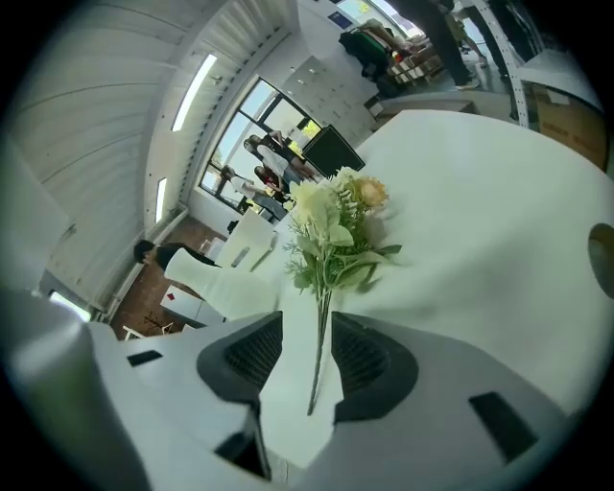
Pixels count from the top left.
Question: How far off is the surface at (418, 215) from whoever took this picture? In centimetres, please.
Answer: That's 13.7 cm.

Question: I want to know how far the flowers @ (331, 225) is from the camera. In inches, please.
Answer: It's 5.2 in away.

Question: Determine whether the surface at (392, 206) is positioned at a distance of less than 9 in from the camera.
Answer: Yes

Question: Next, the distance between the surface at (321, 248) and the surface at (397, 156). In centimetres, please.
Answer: roughly 23.2 cm

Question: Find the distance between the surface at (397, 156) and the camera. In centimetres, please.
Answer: 21.1 cm from the camera.

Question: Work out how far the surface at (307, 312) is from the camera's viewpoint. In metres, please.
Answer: About 0.196 m.

